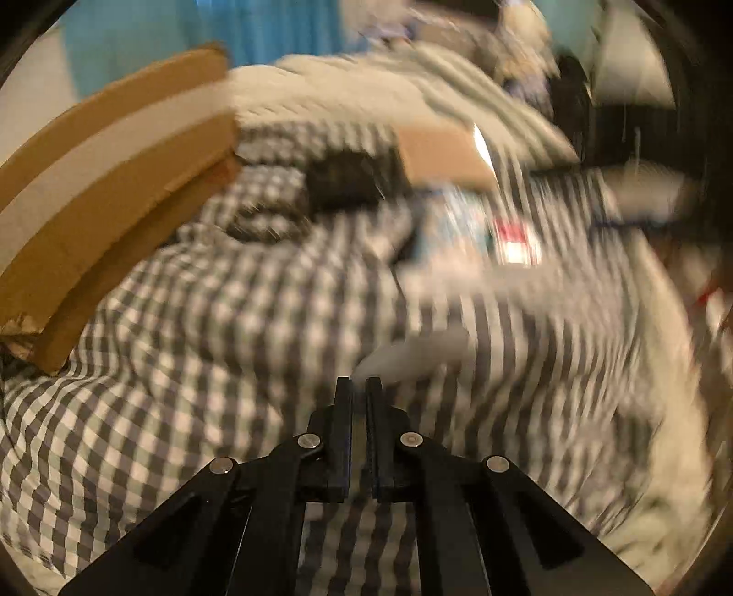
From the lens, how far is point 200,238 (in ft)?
0.664

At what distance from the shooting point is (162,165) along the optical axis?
151mm

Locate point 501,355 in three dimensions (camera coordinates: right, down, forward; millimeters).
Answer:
(90, 25, 156)

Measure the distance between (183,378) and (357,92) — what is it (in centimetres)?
48.0

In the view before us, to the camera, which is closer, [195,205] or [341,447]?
[341,447]

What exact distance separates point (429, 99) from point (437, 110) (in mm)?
42

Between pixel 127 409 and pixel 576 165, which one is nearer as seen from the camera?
pixel 127 409

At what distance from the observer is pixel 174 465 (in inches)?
4.54

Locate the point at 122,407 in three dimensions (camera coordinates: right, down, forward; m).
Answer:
(-0.135, 0.055, 0.116)

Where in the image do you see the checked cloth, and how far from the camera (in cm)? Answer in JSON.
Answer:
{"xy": [183, 358], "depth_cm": 14.9}

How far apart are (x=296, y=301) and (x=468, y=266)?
124 millimetres

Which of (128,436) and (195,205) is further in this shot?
(195,205)

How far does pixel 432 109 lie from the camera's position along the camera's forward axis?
13.39 inches

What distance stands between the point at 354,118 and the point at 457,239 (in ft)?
0.699

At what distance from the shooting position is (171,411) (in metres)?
0.126

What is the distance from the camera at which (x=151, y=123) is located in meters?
0.123

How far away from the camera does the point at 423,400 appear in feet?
0.499

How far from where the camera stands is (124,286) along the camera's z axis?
6.01 inches
